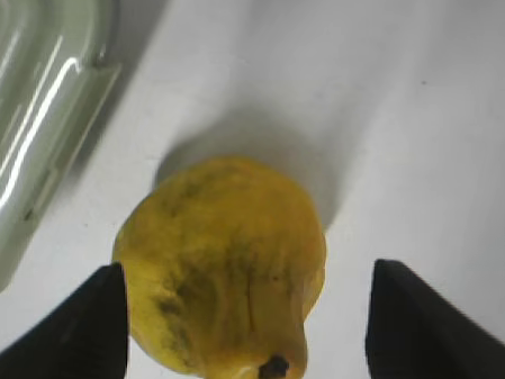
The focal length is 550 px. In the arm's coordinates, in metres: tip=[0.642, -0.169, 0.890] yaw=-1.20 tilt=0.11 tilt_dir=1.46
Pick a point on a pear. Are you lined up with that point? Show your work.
Pear: at (223, 273)
Going straight down, the gripper lands at: (258, 224)
Error right in the image ≈ -0.009 m
Error up in the image ≈ -0.008 m
Image right, in the arm's axes = (cos(yaw), sin(yaw)) = (cos(-1.20), sin(-1.20)) = (0.362, -0.932)
Image up, in the arm's axes = (-sin(yaw), cos(yaw)) = (0.932, 0.362)
Move = error right * image right + error up * image up = -0.009 * (0.362, -0.932) + (-0.008) * (0.932, 0.362) = (-0.011, 0.005) m
Target = tip + move = (0.642, -0.169) + (-0.011, 0.005) = (0.631, -0.164) m
Length of the move = sqrt((-0.011)^2 + 0.005^2) = 0.012 m
Lined up (within 0.02 m)? 0.012 < 0.02, so yes
